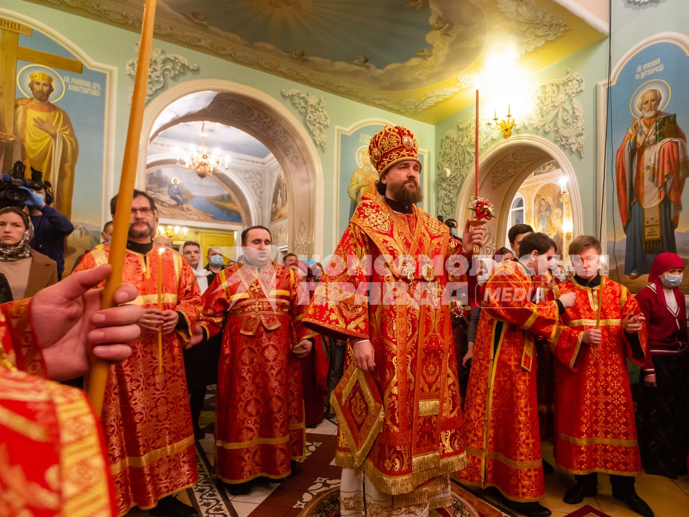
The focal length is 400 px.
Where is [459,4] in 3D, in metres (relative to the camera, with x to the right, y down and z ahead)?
(1.59, -3.41, 5.41)

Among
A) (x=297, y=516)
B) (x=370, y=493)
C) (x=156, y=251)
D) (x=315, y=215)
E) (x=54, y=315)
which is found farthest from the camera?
(x=315, y=215)

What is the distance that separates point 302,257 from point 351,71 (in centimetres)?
346

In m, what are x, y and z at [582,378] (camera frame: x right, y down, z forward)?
(1.93, 0.97, 2.92)

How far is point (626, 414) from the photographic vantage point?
9.24 feet

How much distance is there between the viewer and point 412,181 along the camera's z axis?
2.31m

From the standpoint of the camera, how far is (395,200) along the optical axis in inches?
93.6

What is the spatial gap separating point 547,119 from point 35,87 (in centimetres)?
719

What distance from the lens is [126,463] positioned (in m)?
2.75

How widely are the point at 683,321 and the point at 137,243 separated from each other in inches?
200

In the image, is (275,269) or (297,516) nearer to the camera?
(297,516)

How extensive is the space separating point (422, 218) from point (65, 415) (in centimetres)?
212

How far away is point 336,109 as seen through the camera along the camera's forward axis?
801 cm

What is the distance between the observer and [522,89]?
6.75 metres

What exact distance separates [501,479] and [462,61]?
643 cm

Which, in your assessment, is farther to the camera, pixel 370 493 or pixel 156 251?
pixel 156 251

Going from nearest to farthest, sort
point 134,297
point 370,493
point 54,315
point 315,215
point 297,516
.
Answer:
1. point 134,297
2. point 54,315
3. point 370,493
4. point 297,516
5. point 315,215

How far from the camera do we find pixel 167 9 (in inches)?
241

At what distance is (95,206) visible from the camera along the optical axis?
6.09 meters

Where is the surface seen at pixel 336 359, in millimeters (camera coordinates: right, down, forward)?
(-73, 1485, 5871)

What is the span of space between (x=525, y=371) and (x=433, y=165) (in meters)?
6.64

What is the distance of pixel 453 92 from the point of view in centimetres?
771

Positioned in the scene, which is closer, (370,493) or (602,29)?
(370,493)
